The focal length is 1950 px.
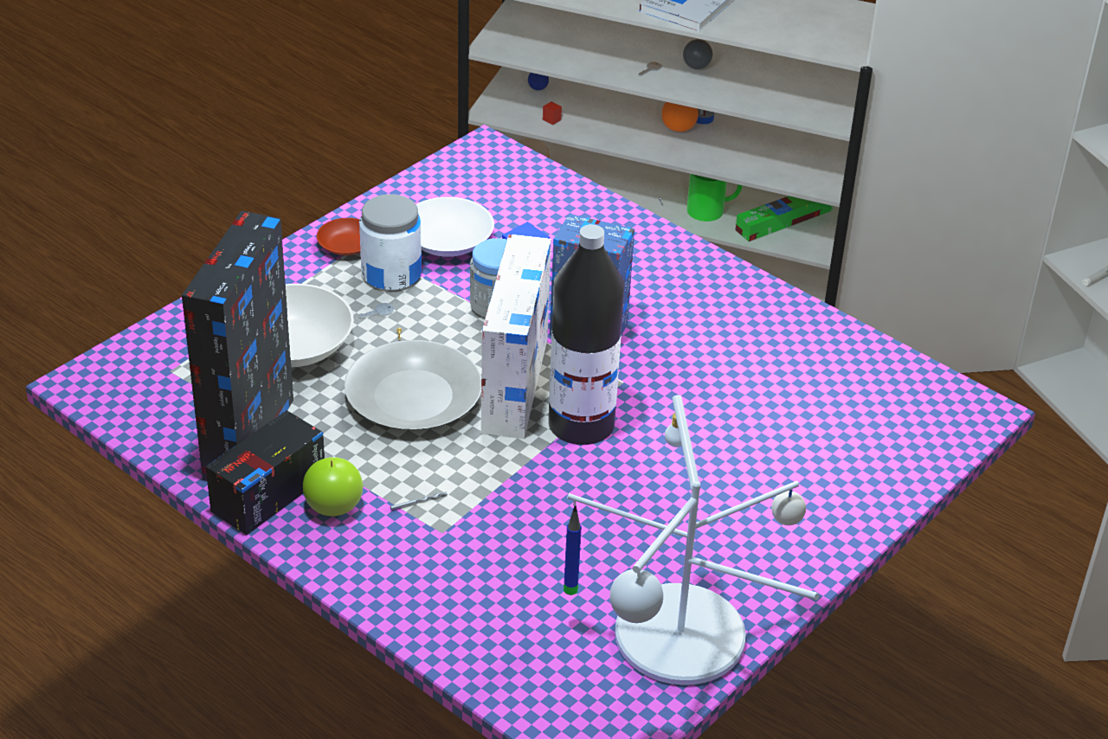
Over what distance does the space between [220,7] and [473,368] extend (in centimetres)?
268.1

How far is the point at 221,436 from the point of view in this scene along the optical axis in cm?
240.4

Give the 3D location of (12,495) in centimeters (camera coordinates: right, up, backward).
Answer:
(-100.5, -23.4, -361.2)

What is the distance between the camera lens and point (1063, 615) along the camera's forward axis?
11.366ft

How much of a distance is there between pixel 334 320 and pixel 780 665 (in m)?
1.120

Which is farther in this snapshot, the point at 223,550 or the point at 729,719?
the point at 223,550

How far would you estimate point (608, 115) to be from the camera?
3850mm

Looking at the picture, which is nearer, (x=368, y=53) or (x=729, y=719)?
(x=729, y=719)

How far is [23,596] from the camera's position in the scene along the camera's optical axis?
11.215 feet

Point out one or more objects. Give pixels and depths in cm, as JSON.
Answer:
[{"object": "box", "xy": [515, 336], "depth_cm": 243.5}, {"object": "bowl", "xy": [340, 236], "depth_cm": 286.6}]

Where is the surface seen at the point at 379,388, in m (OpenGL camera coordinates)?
(-0.234, -0.025, -2.607)

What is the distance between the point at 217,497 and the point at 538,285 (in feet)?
1.606

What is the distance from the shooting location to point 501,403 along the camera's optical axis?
2510 mm

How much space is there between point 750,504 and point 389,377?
63.5 cm

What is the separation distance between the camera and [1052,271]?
383.4 cm

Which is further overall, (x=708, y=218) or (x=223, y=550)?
(x=708, y=218)

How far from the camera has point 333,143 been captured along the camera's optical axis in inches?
179.08

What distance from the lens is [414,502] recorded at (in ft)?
8.001
